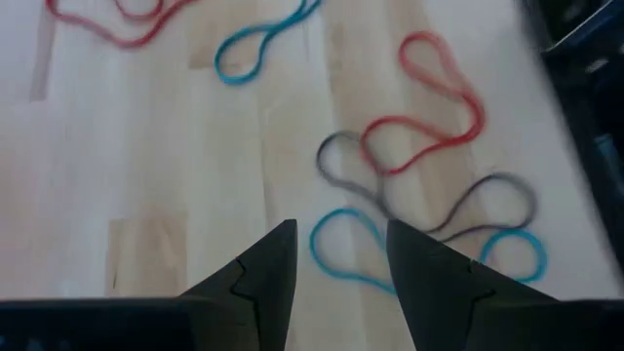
> What's the distance from my viewpoint to the point at (300,203) in meters? A rough figure will do.
0.18 metres.
> Can you tell me whether the point at (609,74) or the point at (65,26) is closer to the camera?
The point at (609,74).
> Distance from the point at (575,224) to the point at (65,26) in meters? A rough figure will do.
0.34 metres.
> Determine the distance from the point at (300,203) to the point at (419,151). (Unit: meters) A rough figure will do.
0.08 metres.
